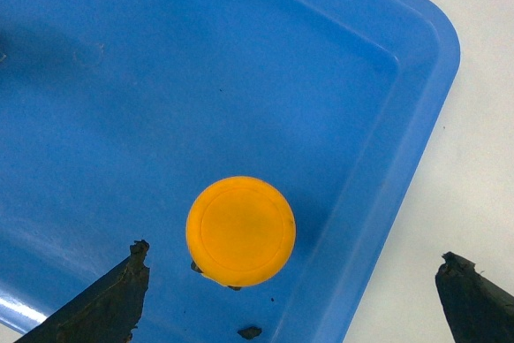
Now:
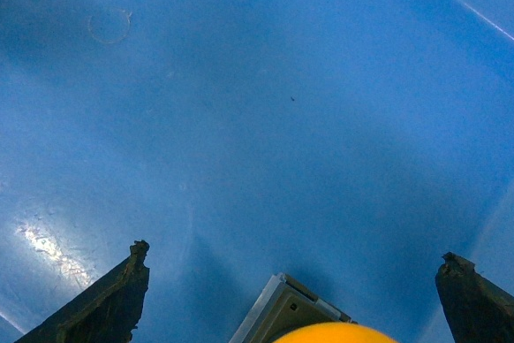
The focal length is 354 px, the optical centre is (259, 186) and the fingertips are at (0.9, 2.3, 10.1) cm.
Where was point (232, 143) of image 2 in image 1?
[183, 123]
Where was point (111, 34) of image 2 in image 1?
[91, 60]
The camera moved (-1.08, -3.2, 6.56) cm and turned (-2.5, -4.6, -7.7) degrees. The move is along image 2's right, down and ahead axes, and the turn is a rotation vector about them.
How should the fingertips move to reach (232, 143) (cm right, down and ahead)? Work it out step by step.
In image 1: (183, 123)
Lens distortion: small
Without the rotation = (183, 123) rotated by (2.5, 4.6, 7.7) degrees = (222, 100)
Disparity in y = 100 - 143 = -43 px
Pixels from centre = 100 - 186 = -86 px
Depth = (focal length * move down - pixels from centre * move ahead) / disparity = (354 * (-3.2) - (-86) * 6.56) / (-43) = (-1132.8 - (-564.16)) / (-43) = -568.64 / (-43) = 13.2 cm
Right of the camera = (x - centre x) * depth / focal length = (232 - 259) * 13.2 / 354 = -1.0 cm
Down from the camera = (y - centre y) * depth / focal length = (143 - 186) * 13.2 / 354 = -1.6 cm
From the fingertips = (right, down, depth) - fingertips = (-1.0, -1.6, 13.2) - (0.9, 2.3, 10.1) = (-1.9, -3.9, 3.1) cm
Between the fingers? no
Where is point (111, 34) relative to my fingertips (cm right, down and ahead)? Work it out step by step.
In image 1: (91, 60)
Lens distortion: small
Without the rotation = (91, 60) rotated by (2.5, 4.6, 7.7) degrees = (141, 27)
Disparity in x = 141 - 111 = 30 px
Pixels from centre = 141 - 259 = -118 px
Depth = (focal length * move right - pixels from centre * move ahead) / disparity = (354 * (-1.08) - (-118) * 6.56) / 30 = (-382.32 - (-774.08)) / 30 = 391.76 / 30 = 13.1 cm
Right of the camera = (x - centre x) * depth / focal length = (111 - 259) * 13.1 / 354 = -5.5 cm
Down from the camera = (y - centre y) * depth / focal length = (34 - 186) * 13.1 / 354 = -5.6 cm
From the fingertips = (right, down, depth) - fingertips = (-5.5, -5.6, 13.1) - (0.9, 2.3, 10.1) = (-6.4, -7.9, 3.0) cm
Between the fingers? no
